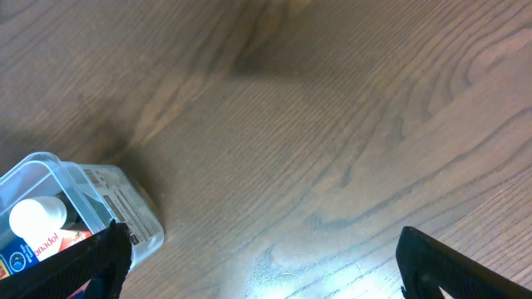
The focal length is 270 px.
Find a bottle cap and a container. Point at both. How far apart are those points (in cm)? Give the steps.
Bottle cap: pixel (37, 215), depth ≈ 19.8 cm
Container: pixel (96, 187), depth ≈ 24.3 cm
Difference across the image ≈ 2.2 cm
Depth difference = 24.3 − 19.8 = 4.5 cm
Straight-line distance = √(difference across the image² + depth difference²) = √(2.2² + 4.5²) = 5.0 cm
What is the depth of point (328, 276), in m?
0.28
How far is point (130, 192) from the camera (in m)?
0.29
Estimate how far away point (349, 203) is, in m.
0.28
